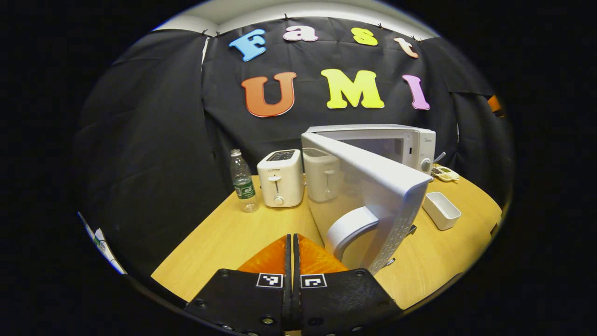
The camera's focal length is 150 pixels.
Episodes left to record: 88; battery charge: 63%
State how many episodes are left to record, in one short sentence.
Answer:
There are 88 episodes left to record.
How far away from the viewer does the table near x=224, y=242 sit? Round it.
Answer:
30 cm.
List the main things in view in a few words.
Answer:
Bottle, toaster, open microwave, white dish, table, colourful letters, black curtain, gripper
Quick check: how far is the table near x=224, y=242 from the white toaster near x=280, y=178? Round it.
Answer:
25 cm.
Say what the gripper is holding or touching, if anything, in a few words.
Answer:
Nothing, as far as I can see
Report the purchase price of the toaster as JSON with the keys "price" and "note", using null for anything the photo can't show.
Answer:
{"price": null, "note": "The photo doesn't show what the toaster cost, so I can't tell."}
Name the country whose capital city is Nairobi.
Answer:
Kenya
